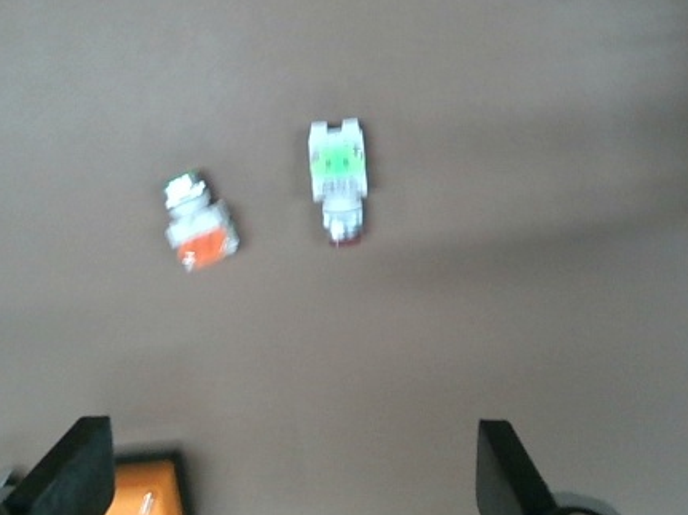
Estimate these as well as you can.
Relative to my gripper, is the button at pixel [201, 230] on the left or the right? Left.
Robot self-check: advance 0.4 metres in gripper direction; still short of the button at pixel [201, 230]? No.
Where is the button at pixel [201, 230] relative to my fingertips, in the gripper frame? Left: 0.081 metres, up: 0.032 metres and forward: 0.267 metres.
